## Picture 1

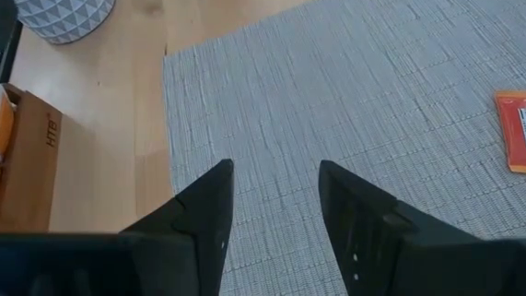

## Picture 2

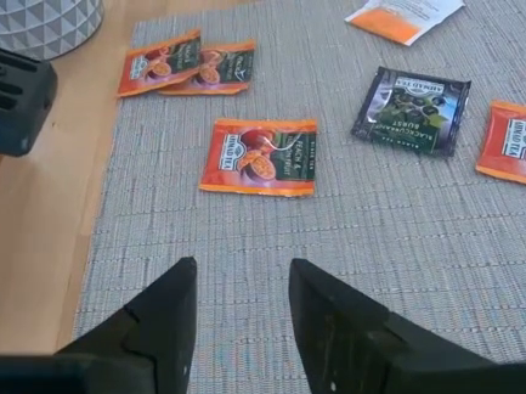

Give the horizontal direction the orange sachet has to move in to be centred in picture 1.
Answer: left
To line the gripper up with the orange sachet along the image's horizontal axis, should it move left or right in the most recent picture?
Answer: left
